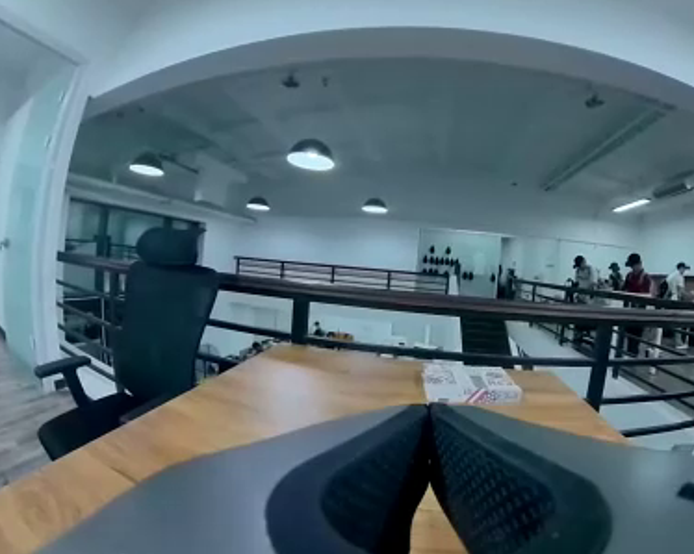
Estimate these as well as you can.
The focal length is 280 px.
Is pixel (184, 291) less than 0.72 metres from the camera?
Nope.
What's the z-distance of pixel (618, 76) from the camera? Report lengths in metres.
Around 0.861 metres.
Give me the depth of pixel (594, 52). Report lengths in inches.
Pixel (594, 52) sits about 31.9 inches away.
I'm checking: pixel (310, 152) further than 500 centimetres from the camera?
Nope.
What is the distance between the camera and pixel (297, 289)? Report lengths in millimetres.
Estimated at 1273 millimetres.
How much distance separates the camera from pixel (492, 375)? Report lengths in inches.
It's 28.7 inches away.
